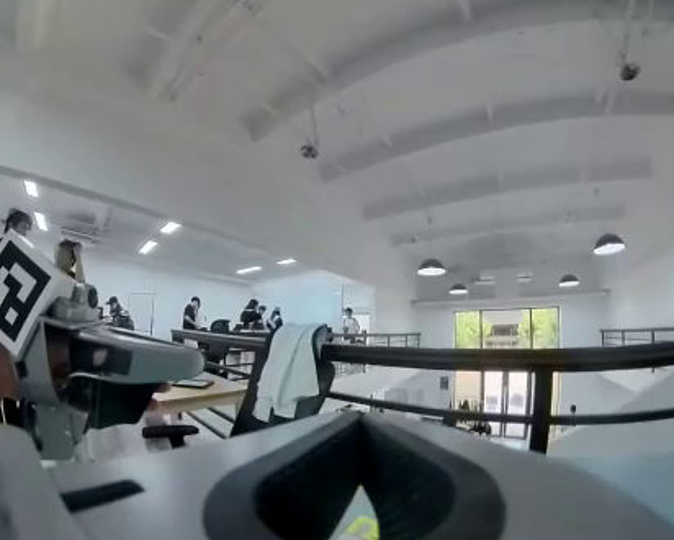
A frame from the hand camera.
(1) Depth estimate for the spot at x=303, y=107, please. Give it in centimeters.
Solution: 265.5cm
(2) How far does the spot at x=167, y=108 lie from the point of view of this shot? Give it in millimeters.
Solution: 2430mm
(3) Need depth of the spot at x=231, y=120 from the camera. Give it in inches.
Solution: 116.7in
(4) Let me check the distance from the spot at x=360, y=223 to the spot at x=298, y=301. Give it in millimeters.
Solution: 2671mm
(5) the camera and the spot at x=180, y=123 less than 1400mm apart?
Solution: No
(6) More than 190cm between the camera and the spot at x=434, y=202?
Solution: Yes
